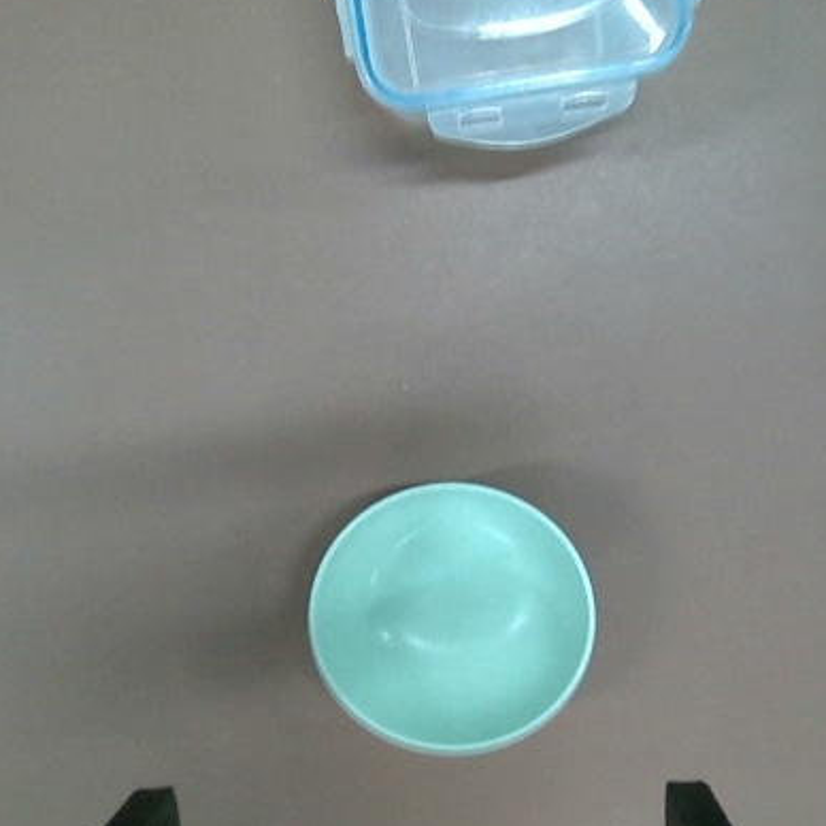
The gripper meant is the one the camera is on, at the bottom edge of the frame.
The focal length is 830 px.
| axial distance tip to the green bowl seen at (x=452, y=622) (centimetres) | 24.9 |
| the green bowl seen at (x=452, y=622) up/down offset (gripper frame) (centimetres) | 3.1 down |
